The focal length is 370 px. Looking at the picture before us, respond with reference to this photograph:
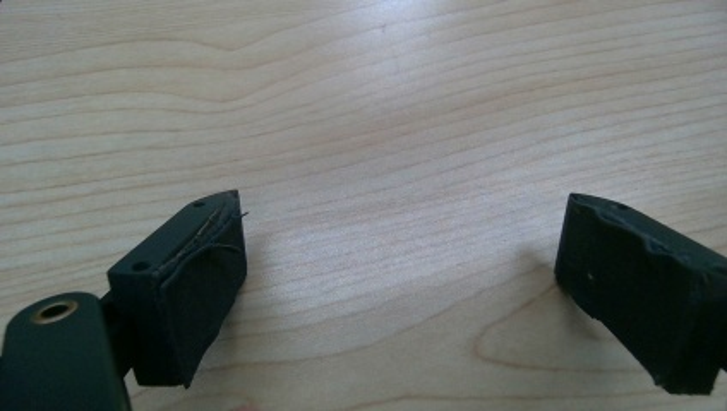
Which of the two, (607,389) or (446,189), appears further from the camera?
(446,189)

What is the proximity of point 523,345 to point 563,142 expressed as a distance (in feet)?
0.214

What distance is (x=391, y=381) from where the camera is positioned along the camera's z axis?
88 millimetres

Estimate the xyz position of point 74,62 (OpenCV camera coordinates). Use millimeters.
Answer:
(-105, -52, 134)

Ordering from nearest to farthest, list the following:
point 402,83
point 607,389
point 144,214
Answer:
point 607,389, point 144,214, point 402,83

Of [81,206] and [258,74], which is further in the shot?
[258,74]

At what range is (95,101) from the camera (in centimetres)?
12.6

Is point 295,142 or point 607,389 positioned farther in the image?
point 295,142

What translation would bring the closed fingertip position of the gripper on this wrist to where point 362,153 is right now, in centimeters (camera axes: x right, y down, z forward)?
(-1.0, -2.4, 0.3)

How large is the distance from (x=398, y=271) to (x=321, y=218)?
0.027m

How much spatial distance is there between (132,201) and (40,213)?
0.027m

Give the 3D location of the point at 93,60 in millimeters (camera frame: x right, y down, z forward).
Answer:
(-99, -53, 134)

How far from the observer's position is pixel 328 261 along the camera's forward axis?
0.101 metres

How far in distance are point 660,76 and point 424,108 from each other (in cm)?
8.6

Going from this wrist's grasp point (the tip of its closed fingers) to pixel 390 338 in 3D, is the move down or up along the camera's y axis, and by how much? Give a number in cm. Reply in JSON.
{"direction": "down", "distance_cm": 2.6}

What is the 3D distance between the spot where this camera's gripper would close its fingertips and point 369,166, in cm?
2.1

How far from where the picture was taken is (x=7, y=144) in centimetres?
11.9

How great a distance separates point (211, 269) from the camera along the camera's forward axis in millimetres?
74

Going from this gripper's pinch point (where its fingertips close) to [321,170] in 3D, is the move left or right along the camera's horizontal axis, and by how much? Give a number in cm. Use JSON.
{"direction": "left", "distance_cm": 2.2}

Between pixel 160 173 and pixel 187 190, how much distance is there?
11 mm

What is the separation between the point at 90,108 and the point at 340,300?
4.24 inches

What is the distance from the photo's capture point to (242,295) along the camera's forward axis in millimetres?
98

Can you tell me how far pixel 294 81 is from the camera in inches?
5.10

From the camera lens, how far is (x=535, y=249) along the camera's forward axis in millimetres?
103

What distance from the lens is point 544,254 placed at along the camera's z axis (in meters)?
0.102

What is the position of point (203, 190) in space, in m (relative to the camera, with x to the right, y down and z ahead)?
(-0.048, -0.004, 0.111)

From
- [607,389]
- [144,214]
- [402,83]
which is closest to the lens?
[607,389]
